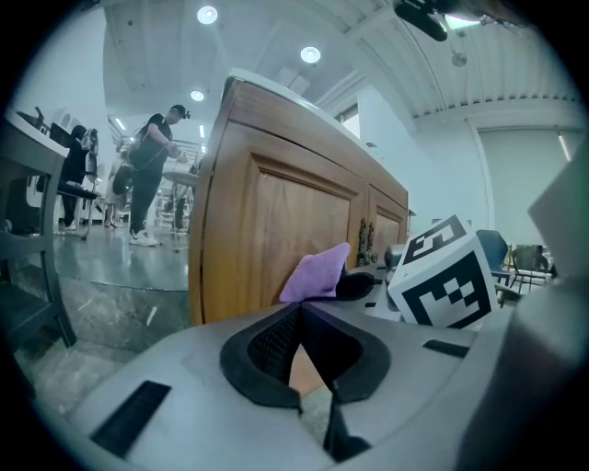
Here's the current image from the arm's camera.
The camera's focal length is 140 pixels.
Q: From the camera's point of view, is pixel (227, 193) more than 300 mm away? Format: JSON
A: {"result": false}
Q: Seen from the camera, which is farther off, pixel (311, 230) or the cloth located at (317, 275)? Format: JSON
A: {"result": "pixel (311, 230)"}
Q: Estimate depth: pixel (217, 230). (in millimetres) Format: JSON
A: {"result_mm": 131}
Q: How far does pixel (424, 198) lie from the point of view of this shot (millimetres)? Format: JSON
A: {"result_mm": 1693}
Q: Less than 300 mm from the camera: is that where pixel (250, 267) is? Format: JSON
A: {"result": true}
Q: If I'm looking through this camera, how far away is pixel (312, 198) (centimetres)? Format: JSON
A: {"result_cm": 20.0}
